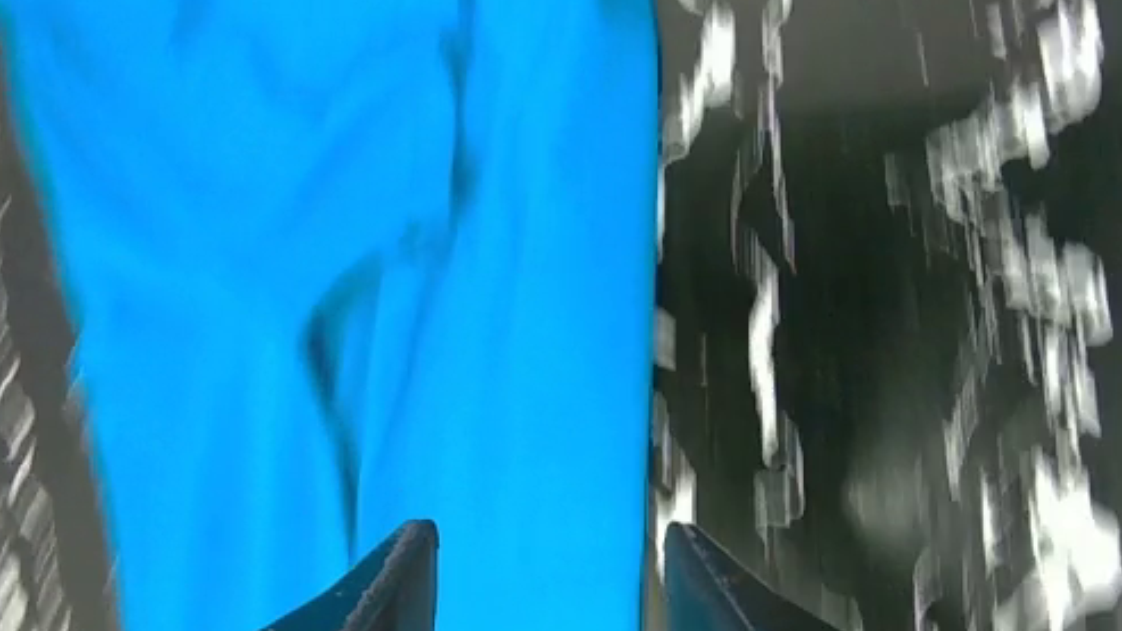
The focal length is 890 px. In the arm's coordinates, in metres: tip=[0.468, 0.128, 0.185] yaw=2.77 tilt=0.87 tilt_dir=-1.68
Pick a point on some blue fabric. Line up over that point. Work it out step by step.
Blue fabric: at (337, 112)
Where the gripper would land: (693, 465)
Error right in the picture ≈ -0.122 m
Error up in the picture ≈ 0.125 m
Picture right, in the arm's axes = (cos(yaw), sin(yaw)) = (cos(2.77), sin(2.77)) = (-0.932, 0.363)
Picture up, in the arm's axes = (-sin(yaw), cos(yaw)) = (-0.363, -0.932)
Move = error right · picture right + error up · picture up = -0.122 · (-0.932, 0.363) + 0.125 · (-0.363, -0.932) = (0.068, -0.161) m
Target = tip + move = (0.468, 0.128) + (0.068, -0.161) = (0.536, -0.033) m
Length of the move = √(0.068² + (-0.161)²) = 0.175 m
Already lined up (within 0.02 m)? 0.175 ≥ 0.02, so no
